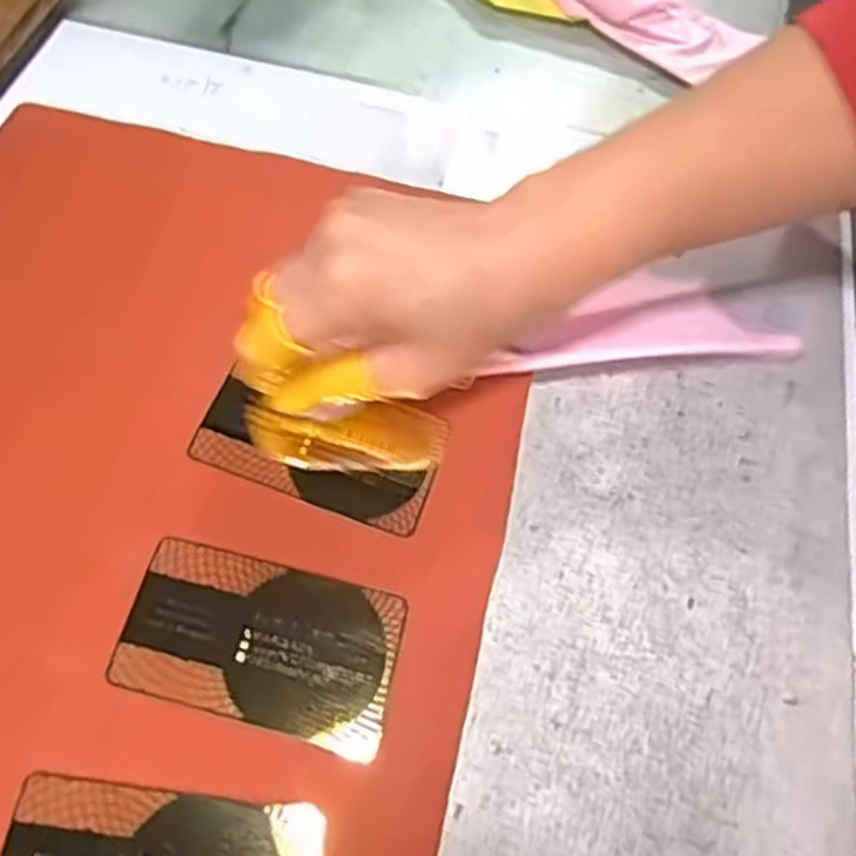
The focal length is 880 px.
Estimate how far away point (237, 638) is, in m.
0.276
